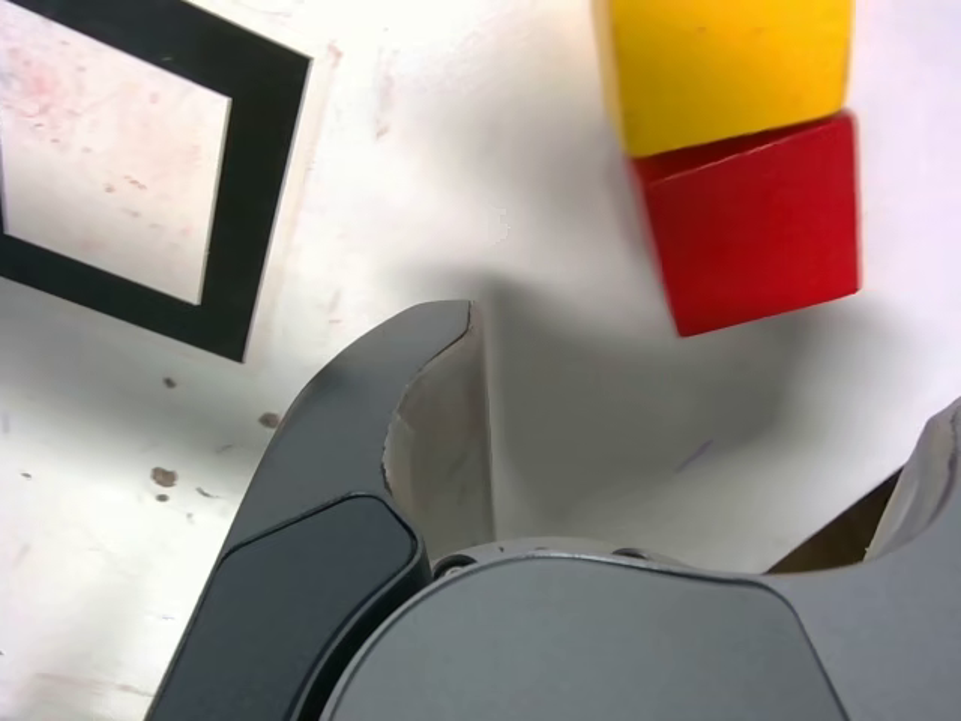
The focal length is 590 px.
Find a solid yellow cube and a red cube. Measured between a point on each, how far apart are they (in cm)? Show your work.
Solid yellow cube: pixel (698, 71), depth: about 10.6 cm
Red cube: pixel (753, 217), depth: about 12.3 cm
Gap across the image: about 2.9 cm
Depth gap = 12.3 - 10.6 = 1.7 cm
Total distance = sqrt(gap across the image^2 + depth gap^2) = sqrt(2.9^2 + 1.7^2) = 3.4 cm
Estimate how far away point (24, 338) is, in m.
0.208
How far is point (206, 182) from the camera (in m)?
0.168
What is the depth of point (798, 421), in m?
0.202
